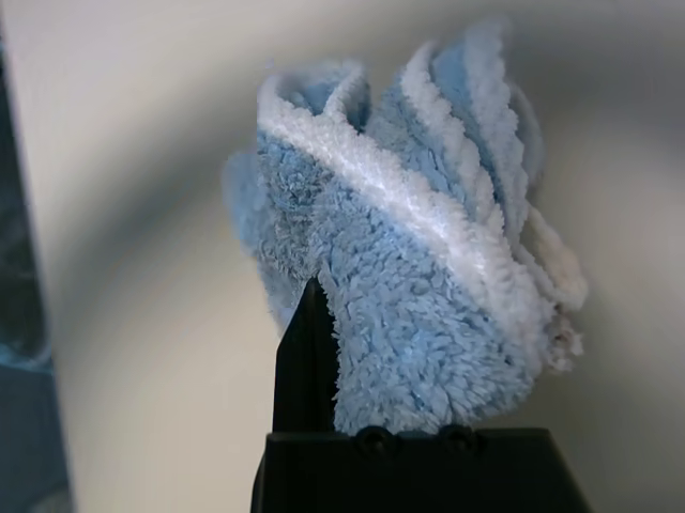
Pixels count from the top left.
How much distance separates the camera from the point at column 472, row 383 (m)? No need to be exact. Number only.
0.09

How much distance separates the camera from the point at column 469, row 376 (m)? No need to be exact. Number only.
0.09

